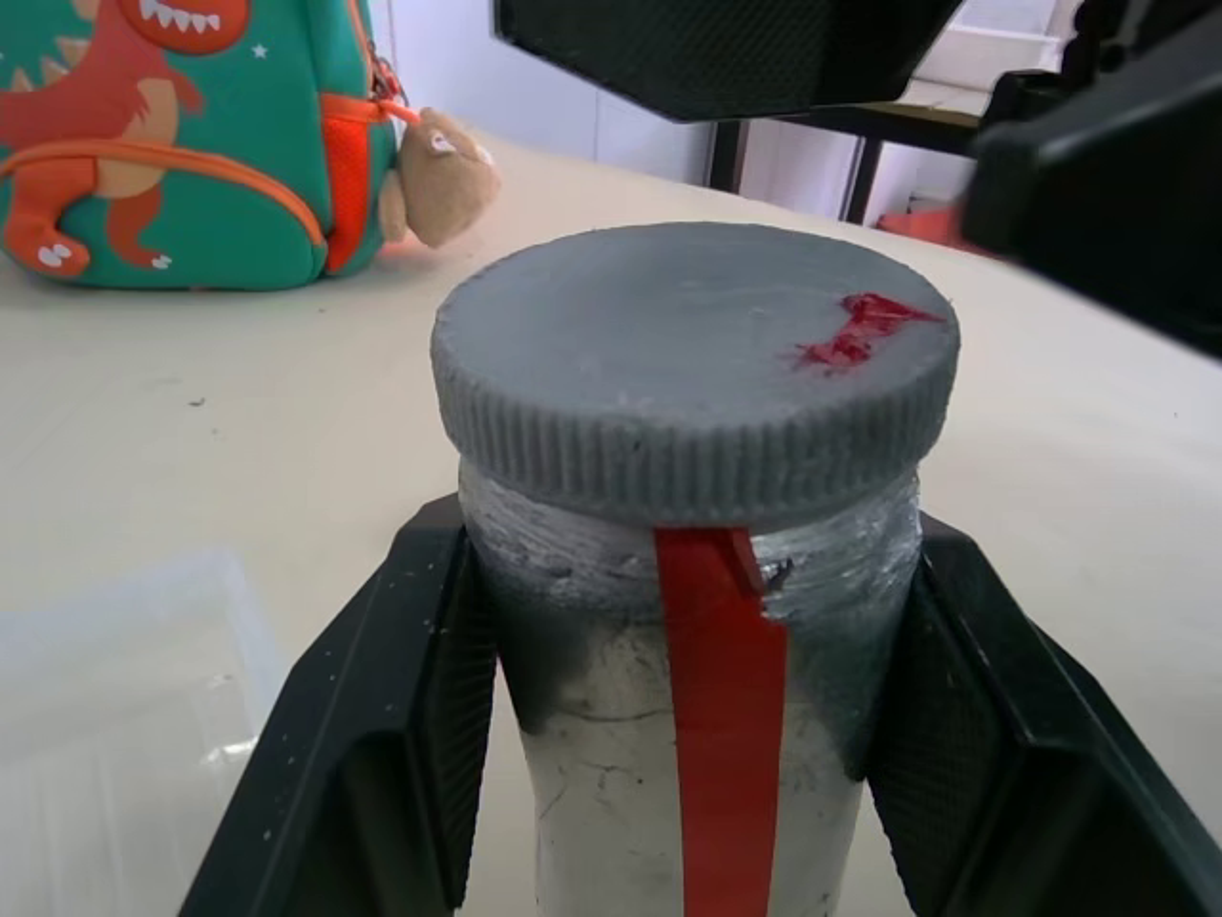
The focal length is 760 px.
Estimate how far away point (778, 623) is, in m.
0.061
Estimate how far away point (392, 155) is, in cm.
44.4
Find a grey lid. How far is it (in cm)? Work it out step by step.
Pixel: (621, 371)
Endpoints: (436, 374), (953, 374)
Span in the image = 953 - 436 = 517 px
Actual span ≈ 4.3 cm
Depth = focal length × actual span / span in the image = 760 × 4.3 / 517 = 6.3 cm
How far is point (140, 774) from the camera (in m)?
0.195
